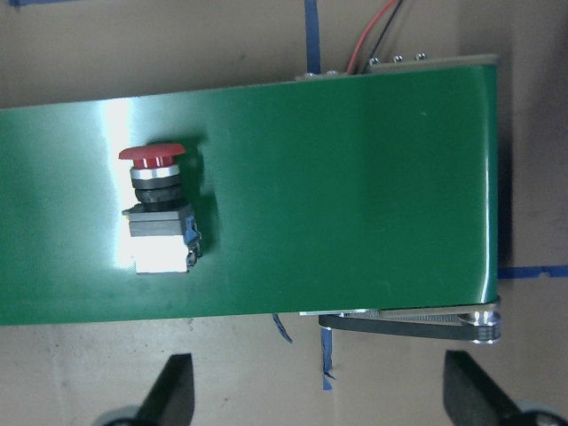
Prompt: The gripper must shift which way to line up with the red-capped button located at (x=156, y=155), left or right?
(A) right
(B) left
Response: (B) left

Prompt: in my own camera frame should I move up or down so I'm pointing straight at the red-capped button located at (x=156, y=155)
(A) down
(B) up
Response: (B) up

Prompt: How far does the hand have to reach forward to get level with the red-capped button located at (x=156, y=155)?
(A) 0.162 m
(B) 0.093 m
(C) 0.284 m
(D) 0.053 m
Response: (B) 0.093 m

